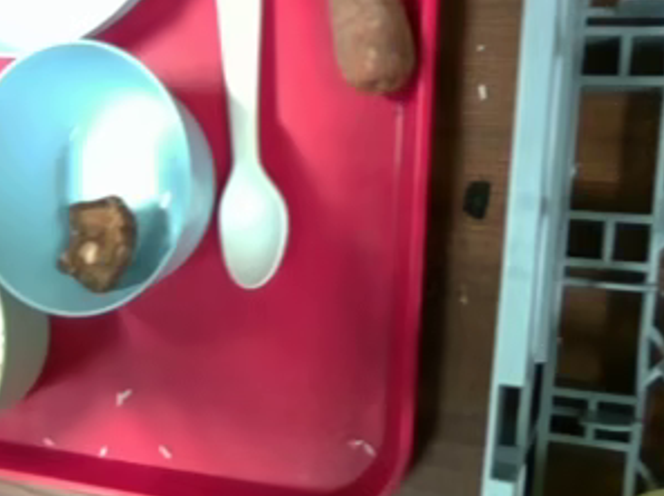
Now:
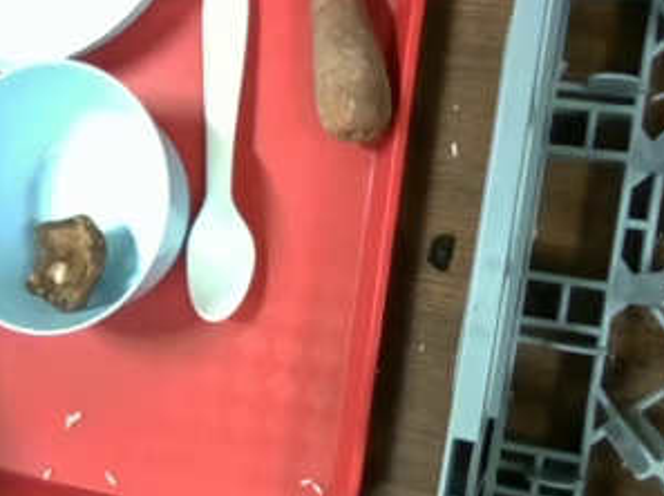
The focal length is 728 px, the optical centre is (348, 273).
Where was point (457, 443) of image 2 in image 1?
[503, 390]
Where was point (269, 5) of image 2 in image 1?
out of view
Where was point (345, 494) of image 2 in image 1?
[397, 453]
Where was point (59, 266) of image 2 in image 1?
[90, 247]
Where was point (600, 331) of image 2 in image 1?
[648, 267]
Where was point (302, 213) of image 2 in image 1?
[331, 172]
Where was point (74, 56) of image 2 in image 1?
[88, 36]
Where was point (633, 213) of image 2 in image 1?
out of view
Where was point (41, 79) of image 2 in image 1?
[56, 61]
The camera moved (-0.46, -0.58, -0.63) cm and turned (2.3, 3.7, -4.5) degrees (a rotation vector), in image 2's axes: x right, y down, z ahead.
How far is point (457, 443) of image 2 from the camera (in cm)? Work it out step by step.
In image 1: (503, 390)
Lens distortion: small
With the camera's turn undone = (503, 390) rotated by (-2.3, -3.7, 4.5) degrees = (445, 429)
Disparity in y = 429 - 443 = -14 px
Pixels from centre = 429 - 273 = 156 px
Depth = (focal length · move down - pixels from centre · move ahead) / disparity = (728 · (-0.58) - 156 · (-0.63)) / (-14) = (-422.24 - (-98.28)) / (-14) = -323.96 / (-14) = 23.1 cm
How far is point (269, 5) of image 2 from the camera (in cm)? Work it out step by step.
In image 1: out of view, so can't triangulate
Depth ≈ 33.8 cm
